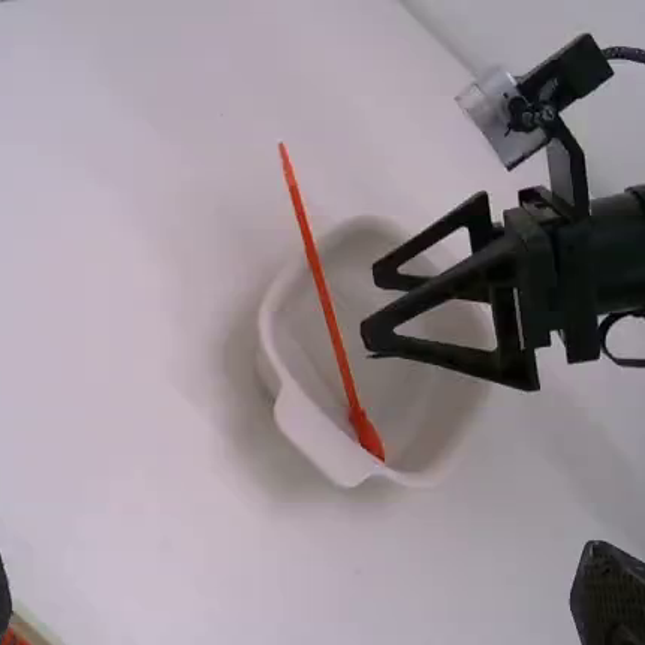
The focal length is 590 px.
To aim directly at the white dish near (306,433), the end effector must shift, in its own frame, down.
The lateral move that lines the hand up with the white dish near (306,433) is 0.008 metres to the right.
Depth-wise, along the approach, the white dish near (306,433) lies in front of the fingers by 0.177 metres.
